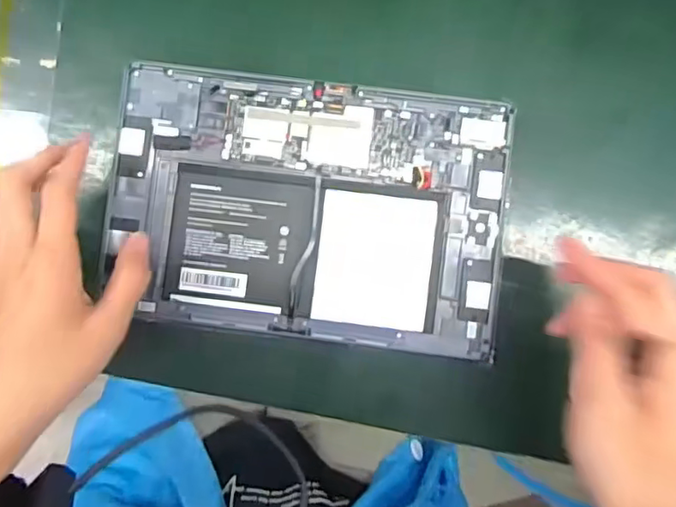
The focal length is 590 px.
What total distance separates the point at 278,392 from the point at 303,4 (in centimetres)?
27.1

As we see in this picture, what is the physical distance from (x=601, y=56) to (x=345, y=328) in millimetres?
248

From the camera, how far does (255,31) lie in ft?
1.317

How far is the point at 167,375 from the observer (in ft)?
1.320

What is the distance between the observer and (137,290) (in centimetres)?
31.5

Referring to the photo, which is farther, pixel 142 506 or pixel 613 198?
pixel 142 506

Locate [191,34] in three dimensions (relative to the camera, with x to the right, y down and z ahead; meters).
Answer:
(-0.104, -0.154, 0.395)

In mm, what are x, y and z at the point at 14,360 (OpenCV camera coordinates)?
(-165, 54, 288)

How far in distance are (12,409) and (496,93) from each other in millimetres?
348

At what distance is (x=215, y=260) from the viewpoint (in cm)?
38.1

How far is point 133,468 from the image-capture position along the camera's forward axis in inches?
19.83

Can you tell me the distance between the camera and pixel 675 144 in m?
0.407

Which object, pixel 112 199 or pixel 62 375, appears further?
pixel 112 199

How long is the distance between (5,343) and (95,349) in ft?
0.144

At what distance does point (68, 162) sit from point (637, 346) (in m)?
0.313

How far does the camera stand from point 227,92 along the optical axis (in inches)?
14.87

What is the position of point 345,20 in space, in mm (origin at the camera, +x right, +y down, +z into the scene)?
(4, -163, 402)

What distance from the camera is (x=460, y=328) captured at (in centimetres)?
39.1

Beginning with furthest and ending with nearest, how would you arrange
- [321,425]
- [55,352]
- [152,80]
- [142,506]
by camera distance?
1. [321,425]
2. [142,506]
3. [152,80]
4. [55,352]

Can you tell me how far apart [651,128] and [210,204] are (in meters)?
0.298

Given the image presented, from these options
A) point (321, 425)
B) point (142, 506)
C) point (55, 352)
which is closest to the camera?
point (55, 352)

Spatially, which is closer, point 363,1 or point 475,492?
point 363,1

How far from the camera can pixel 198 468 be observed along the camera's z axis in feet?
1.697
